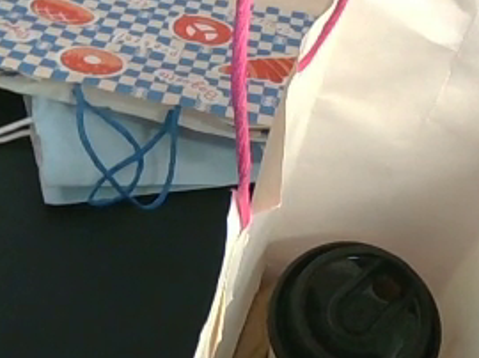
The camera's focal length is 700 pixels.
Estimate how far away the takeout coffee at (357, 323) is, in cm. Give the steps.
Physical size ≈ 8.6 cm
Edge pixels: (268, 316), (440, 330)
Size in pixels = √((440 - 268)² + (330 - 316)²) = 173 px
Distance from the camera = focal length · physical size / size in pixels = 700 · 8.6 / 173 = 34.8 cm
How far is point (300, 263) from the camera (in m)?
0.357
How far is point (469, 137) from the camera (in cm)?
33.2
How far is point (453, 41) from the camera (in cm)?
29.9
